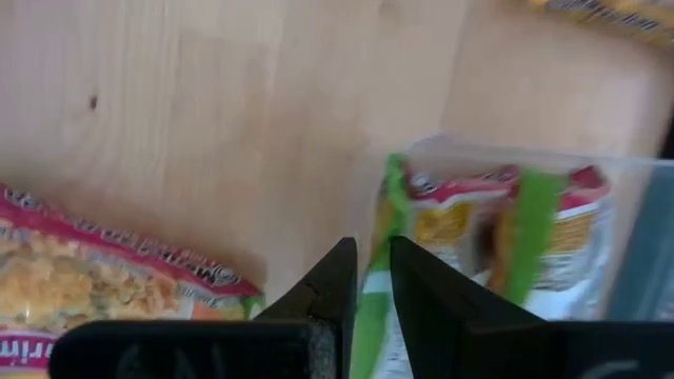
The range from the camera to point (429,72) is seven inches.
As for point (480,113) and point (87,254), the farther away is point (480,113).
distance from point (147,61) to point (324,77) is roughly three inches
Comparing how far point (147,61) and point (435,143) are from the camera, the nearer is point (147,61).
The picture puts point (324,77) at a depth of seven inches.
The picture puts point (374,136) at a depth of seven inches.
